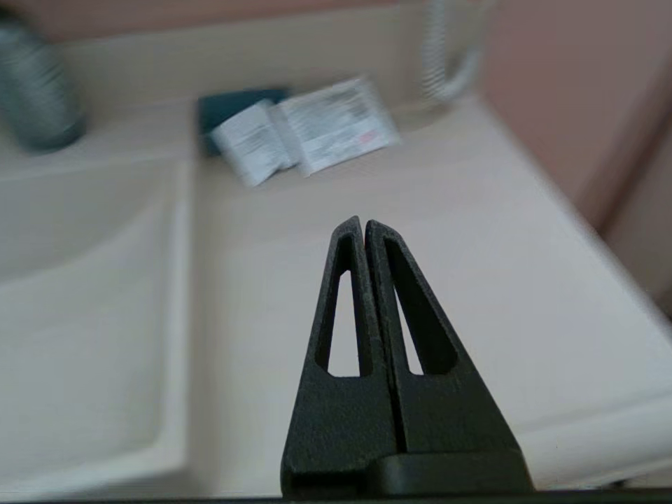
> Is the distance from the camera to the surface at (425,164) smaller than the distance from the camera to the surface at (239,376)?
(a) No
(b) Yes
(a) No
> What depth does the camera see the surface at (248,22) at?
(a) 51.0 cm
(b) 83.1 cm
(a) 51.0 cm
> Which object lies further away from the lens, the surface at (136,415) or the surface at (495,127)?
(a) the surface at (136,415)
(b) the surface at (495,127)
(b) the surface at (495,127)
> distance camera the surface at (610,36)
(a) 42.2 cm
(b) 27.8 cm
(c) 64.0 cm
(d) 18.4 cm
(c) 64.0 cm
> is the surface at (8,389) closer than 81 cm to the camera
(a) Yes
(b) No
(a) Yes
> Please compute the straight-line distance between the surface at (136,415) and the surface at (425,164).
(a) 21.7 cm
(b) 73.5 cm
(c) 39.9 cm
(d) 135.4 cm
(c) 39.9 cm
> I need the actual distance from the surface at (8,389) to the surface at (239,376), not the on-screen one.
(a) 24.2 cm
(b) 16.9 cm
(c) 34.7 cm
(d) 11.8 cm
(a) 24.2 cm
